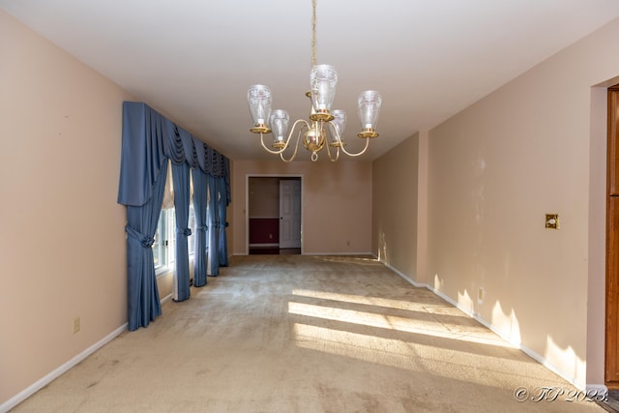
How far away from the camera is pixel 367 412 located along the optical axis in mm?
2154

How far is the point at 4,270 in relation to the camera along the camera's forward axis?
2.14m

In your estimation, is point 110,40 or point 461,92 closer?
point 110,40

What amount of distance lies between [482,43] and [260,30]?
1590 millimetres

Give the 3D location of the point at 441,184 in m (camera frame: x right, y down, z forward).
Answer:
(1.87, -0.31, 4.85)

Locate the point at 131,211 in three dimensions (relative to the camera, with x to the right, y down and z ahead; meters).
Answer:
(-1.85, 0.05, 3.55)

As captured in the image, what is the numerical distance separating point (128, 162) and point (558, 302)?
4022 millimetres

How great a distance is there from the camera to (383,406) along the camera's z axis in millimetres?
2217

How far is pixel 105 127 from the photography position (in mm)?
3205

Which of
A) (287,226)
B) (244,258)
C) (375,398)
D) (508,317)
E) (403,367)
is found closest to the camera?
(375,398)

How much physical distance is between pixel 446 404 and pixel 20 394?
279cm

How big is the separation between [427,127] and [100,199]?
432cm

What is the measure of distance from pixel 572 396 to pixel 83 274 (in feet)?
12.6

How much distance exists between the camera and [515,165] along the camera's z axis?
3.20 m

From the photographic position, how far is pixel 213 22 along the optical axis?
225 cm

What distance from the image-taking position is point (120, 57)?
277 cm

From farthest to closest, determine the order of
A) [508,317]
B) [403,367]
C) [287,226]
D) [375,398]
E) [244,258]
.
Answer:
1. [287,226]
2. [244,258]
3. [508,317]
4. [403,367]
5. [375,398]

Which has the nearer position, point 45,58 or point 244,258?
point 45,58

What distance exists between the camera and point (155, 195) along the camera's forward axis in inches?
149

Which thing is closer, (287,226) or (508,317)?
(508,317)

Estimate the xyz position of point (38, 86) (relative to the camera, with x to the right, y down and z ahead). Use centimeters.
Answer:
(-190, -84, 240)

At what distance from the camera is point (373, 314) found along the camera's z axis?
405 centimetres

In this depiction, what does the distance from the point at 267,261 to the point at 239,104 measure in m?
4.41
